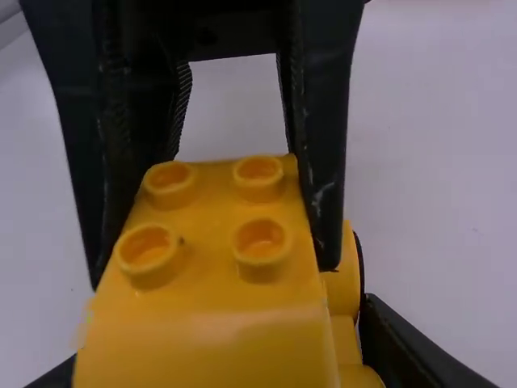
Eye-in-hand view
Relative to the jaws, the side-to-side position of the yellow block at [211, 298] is 0.007 m to the left.
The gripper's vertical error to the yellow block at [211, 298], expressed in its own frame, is 0.040 m up.
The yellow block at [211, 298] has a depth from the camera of 0.045 m.
